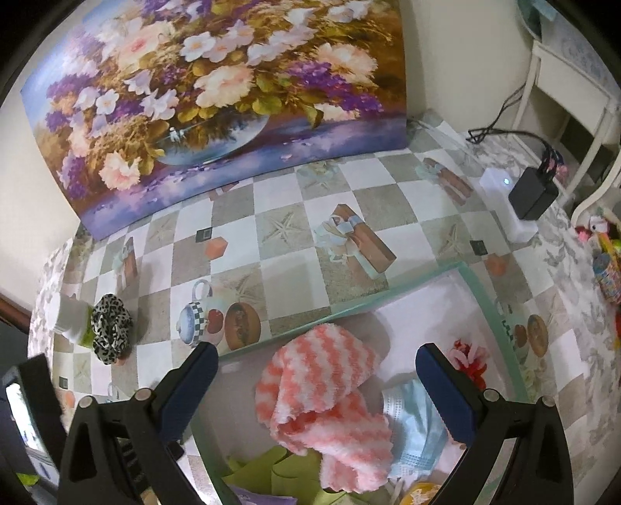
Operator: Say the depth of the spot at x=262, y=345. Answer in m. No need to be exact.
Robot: about 0.20 m
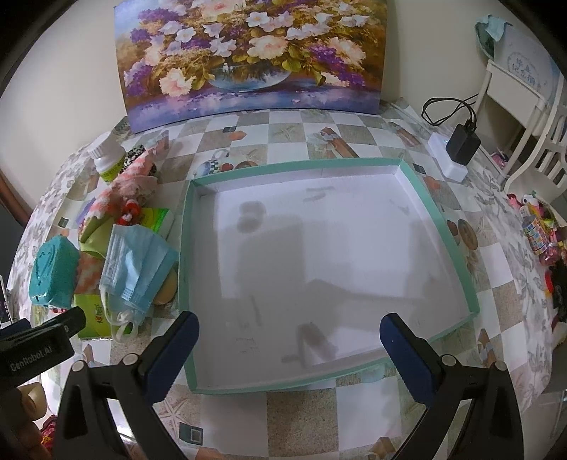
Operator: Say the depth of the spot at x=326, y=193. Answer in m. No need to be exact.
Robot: about 0.26 m
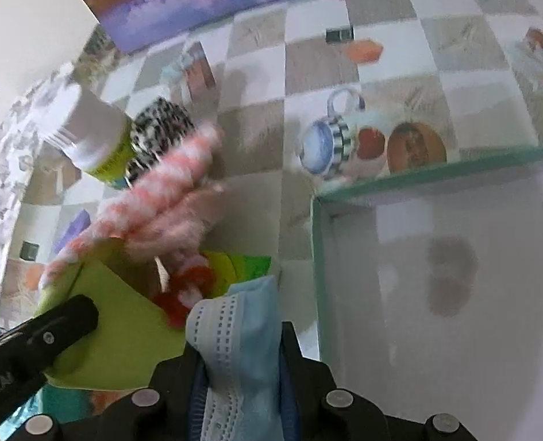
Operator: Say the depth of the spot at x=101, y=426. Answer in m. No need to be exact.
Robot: about 0.06 m
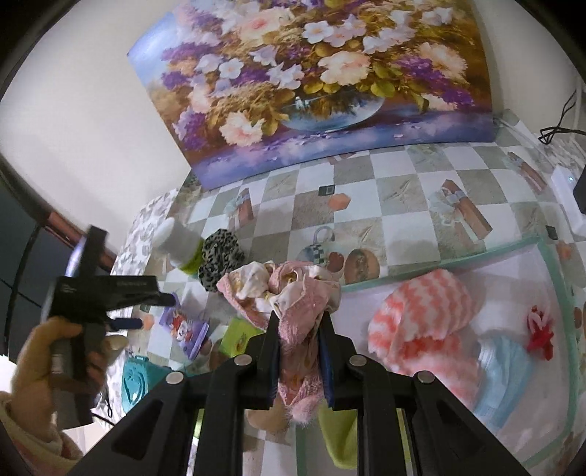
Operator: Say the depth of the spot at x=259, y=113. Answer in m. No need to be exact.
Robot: about 0.31 m
